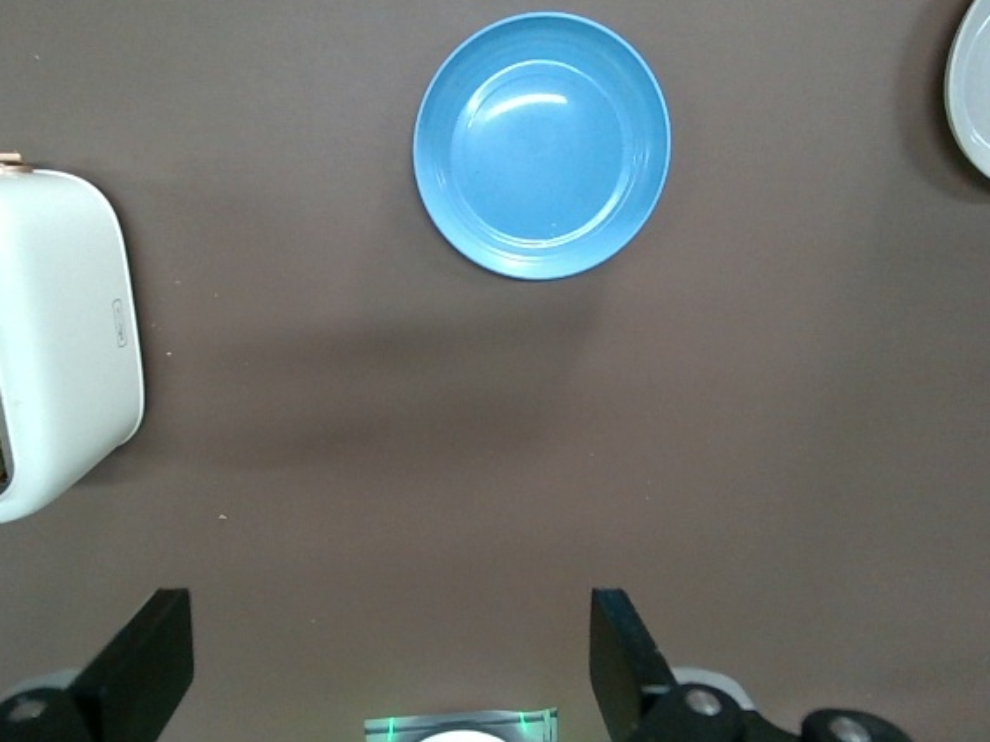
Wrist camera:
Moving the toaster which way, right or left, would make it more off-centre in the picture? left
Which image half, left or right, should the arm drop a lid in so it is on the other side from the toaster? right
